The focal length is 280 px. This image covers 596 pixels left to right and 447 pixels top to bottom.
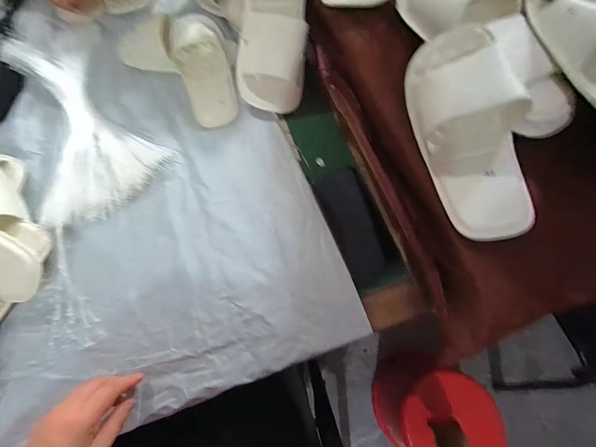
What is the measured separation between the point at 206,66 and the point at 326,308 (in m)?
0.47

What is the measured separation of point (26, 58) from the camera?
516 millimetres

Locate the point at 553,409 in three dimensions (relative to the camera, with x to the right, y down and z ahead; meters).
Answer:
(0.779, 0.570, 0.844)

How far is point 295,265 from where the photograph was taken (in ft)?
1.31

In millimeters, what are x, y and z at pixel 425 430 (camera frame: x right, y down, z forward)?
(301, 491, 656)

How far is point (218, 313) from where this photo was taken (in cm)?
38.4

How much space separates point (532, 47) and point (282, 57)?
337mm

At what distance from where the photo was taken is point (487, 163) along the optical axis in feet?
0.98

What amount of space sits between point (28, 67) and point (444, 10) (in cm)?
69.4

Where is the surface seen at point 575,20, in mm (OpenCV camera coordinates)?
(296, -216, 295)

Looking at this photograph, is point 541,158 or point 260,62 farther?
point 260,62

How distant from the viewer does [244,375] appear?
35.8cm

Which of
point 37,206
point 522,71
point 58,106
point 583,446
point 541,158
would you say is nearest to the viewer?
point 522,71

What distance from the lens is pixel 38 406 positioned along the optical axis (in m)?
0.36

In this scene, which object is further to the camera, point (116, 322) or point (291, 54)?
point (291, 54)

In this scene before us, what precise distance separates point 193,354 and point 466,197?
385 millimetres

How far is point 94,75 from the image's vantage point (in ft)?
1.75

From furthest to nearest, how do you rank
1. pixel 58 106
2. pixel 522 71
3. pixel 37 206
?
1. pixel 58 106
2. pixel 37 206
3. pixel 522 71

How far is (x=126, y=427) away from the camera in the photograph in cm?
34.9

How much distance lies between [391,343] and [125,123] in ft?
2.93

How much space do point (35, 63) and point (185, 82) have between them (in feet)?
0.95

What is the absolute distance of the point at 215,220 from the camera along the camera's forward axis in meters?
0.43

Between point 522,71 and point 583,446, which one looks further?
point 583,446
